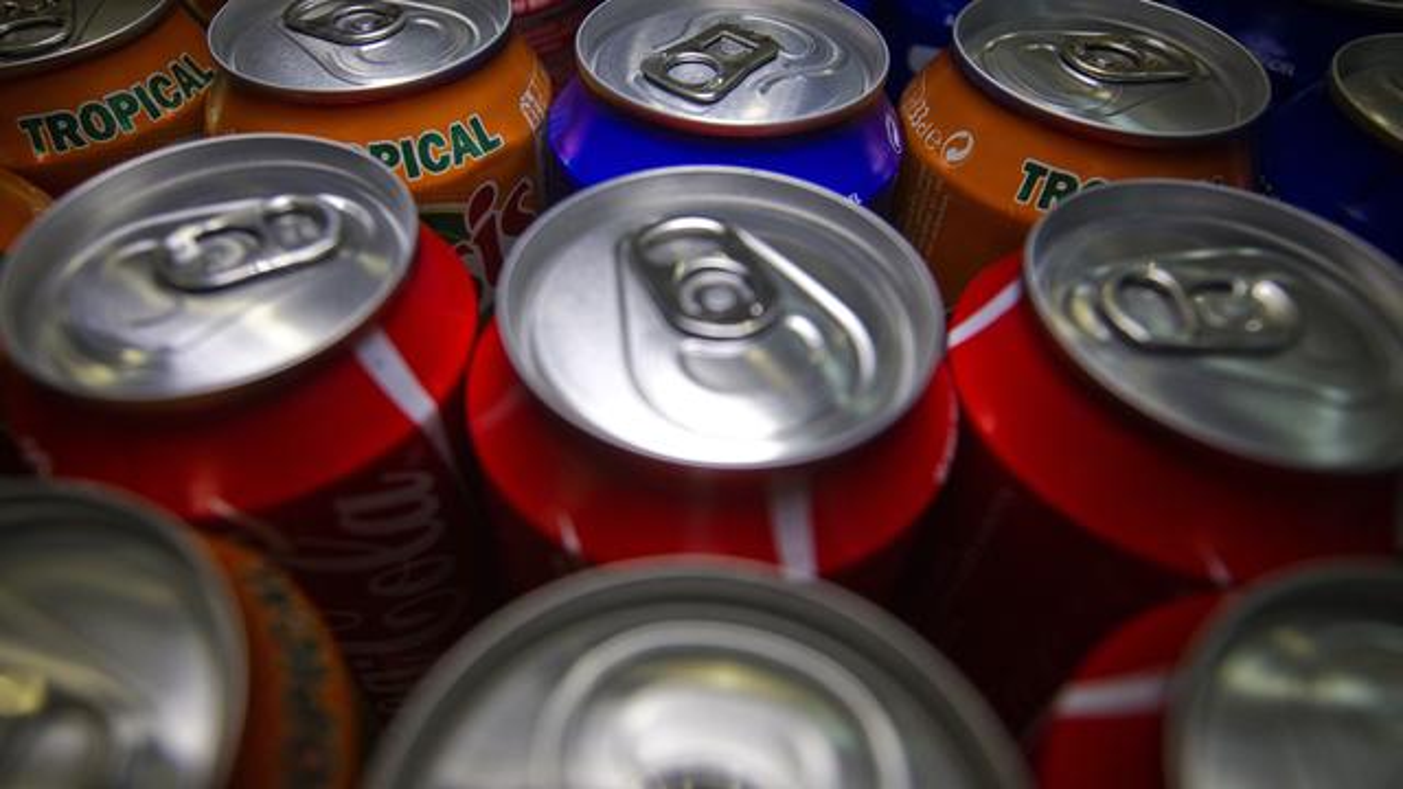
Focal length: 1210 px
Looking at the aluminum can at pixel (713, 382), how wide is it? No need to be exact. 0.07m
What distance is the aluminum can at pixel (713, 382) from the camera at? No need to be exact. 0.17m
